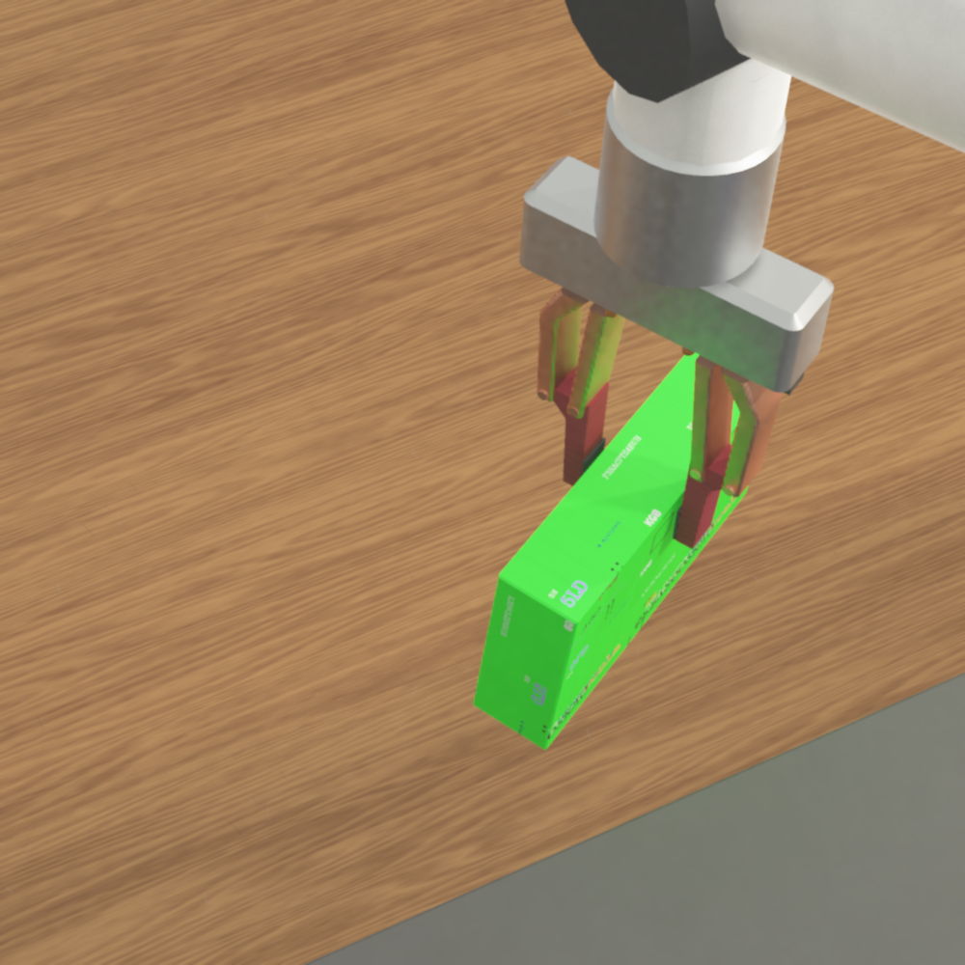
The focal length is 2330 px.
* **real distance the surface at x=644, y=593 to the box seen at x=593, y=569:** 74 millimeters
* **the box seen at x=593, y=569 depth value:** 915 millimeters
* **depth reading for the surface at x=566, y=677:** 935 millimeters
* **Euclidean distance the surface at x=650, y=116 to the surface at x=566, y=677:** 253 millimeters
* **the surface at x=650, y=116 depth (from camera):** 784 millimeters
